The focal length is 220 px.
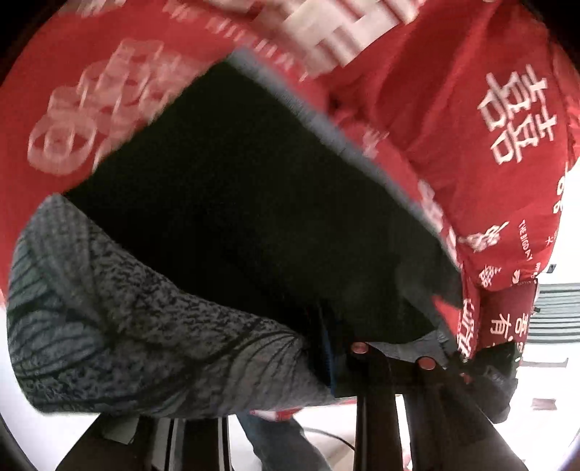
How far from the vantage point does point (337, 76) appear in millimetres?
285

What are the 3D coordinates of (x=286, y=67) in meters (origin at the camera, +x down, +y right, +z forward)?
(-0.269, -0.007, 0.257)

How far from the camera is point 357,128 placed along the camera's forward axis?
355 mm

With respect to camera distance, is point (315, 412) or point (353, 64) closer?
point (353, 64)

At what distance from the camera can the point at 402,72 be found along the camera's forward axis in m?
0.254

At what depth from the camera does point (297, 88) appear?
269 millimetres

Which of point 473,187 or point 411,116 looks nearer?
point 411,116

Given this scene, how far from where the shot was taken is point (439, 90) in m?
0.256

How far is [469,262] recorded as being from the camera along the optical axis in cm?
68.1

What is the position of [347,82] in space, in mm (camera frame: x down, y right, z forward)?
(-272, 93, 289)

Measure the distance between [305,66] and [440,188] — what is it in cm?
42.3

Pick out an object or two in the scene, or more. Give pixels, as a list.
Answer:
- mottled grey knit cuff [120,319]

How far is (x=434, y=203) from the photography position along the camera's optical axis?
0.502 metres

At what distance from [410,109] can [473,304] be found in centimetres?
92.2

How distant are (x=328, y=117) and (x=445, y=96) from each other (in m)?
0.230

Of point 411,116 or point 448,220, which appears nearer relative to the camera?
point 411,116

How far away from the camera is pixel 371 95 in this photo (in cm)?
30.3

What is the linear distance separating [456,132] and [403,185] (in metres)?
0.170
